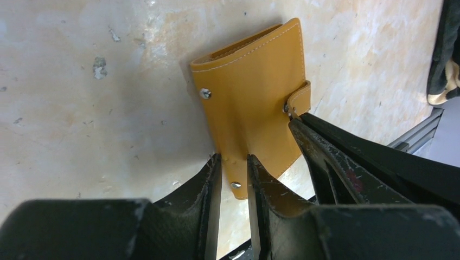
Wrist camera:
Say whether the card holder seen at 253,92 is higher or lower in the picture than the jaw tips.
The card holder seen at 253,92 is higher in the picture.
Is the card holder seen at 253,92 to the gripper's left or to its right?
It's right for the card holder seen at 253,92.
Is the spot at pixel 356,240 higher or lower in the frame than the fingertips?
The spot at pixel 356,240 is lower in the frame.
